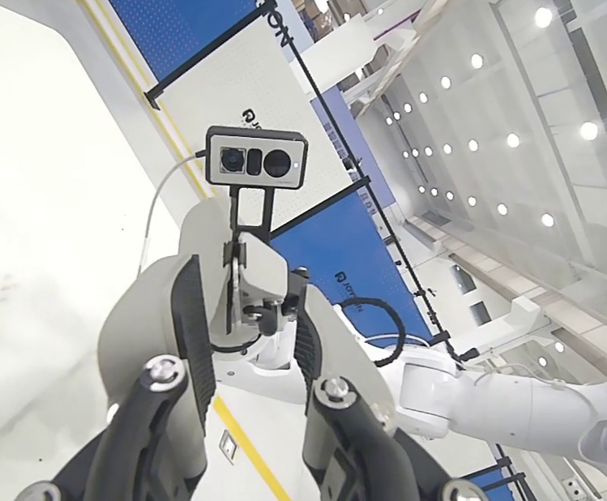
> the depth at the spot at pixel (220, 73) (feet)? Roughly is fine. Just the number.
10
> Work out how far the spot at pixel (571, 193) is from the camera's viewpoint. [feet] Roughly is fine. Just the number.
25
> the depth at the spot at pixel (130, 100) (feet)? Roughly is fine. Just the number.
9
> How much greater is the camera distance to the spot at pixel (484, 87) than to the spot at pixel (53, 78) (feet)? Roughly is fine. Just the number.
25
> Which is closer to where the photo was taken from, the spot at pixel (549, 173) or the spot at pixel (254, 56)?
spot at pixel (254, 56)
